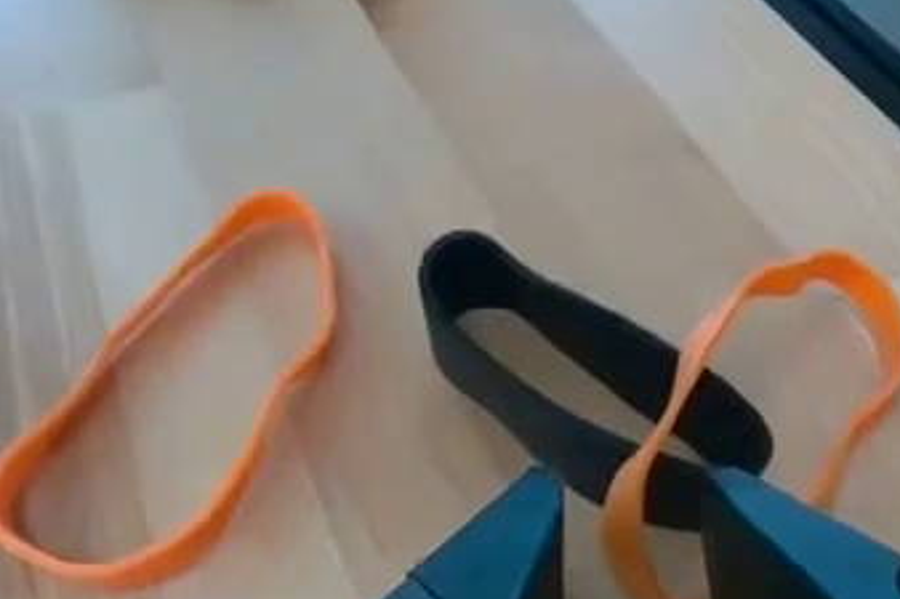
[request] From the wrist camera, does the orange strip @ <169, 557> show up left or right of the gripper?
[reply] left
[request] Need the vertical delta between the gripper's pointing axis and the orange strip @ <169, 557> in gripper coordinates. Give it in cm.
[reply] down by 0.9
